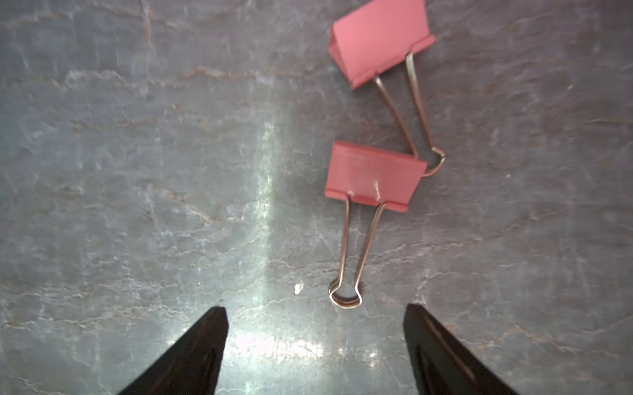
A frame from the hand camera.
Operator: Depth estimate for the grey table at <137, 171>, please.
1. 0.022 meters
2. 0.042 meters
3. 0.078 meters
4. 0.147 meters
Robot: 4.
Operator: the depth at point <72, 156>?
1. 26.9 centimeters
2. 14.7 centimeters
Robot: 2.
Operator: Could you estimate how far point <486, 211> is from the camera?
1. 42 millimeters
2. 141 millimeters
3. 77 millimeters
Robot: 2.
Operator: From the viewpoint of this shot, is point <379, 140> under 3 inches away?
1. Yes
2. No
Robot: 2.
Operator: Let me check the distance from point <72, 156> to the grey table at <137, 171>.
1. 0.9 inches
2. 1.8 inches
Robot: 2.
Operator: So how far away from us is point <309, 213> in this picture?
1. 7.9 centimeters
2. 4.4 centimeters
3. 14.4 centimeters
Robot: 3.
